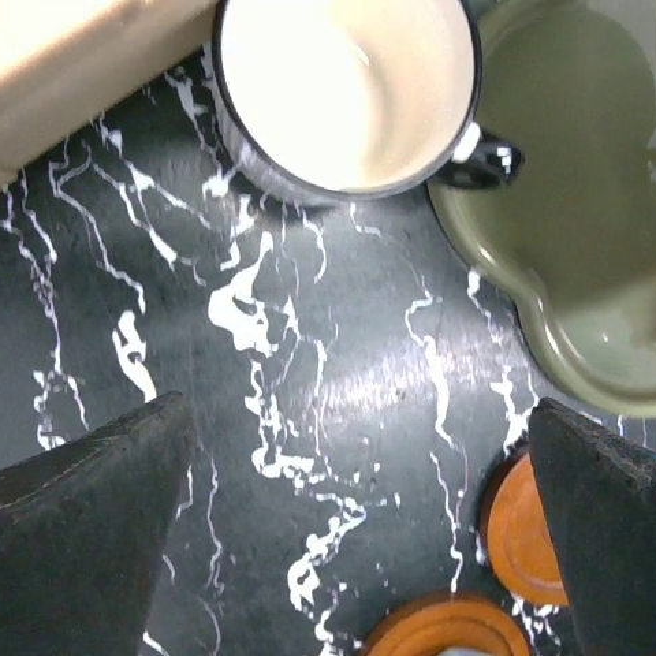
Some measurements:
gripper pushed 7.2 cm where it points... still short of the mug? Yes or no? Yes.
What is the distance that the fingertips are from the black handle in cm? 11.6
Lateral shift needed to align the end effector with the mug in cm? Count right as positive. -0.4
